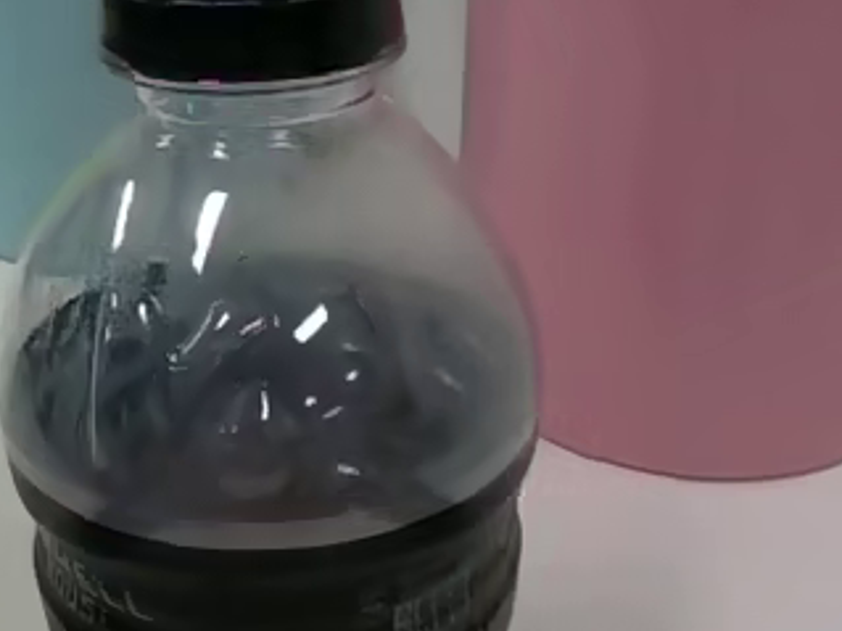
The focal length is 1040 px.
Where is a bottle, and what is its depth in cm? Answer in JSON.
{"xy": [267, 421], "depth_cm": 10.3}
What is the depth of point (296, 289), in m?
0.104
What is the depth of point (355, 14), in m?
0.099
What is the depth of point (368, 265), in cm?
10.6
